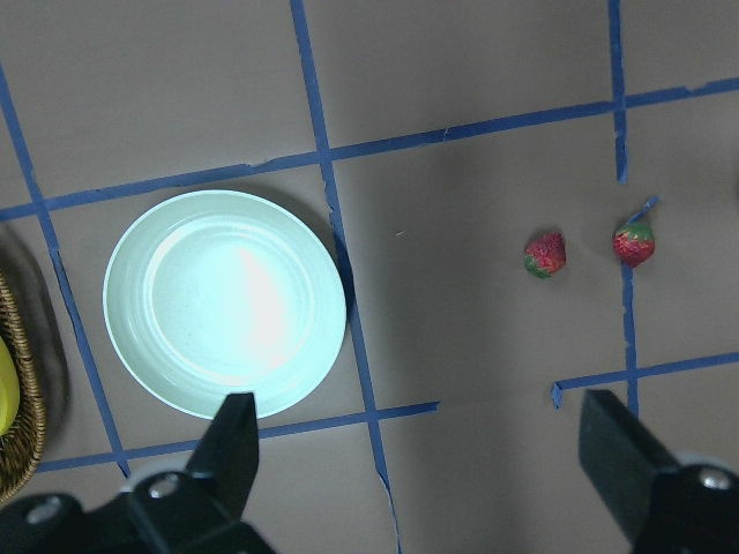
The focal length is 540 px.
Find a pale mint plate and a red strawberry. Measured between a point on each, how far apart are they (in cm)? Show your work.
Pale mint plate: pixel (224, 302), depth ≈ 45.9 cm
Red strawberry: pixel (545, 259), depth ≈ 43.0 cm
Offset across the image ≈ 26.6 cm
Depth offset = 45.9 - 43.0 = 2.9 cm
Total distance = √(offset across the image² + depth offset²) = √(26.6² + 2.9²) = 26.8 cm
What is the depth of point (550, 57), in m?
0.417
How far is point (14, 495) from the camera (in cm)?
47.1
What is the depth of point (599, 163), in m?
0.440
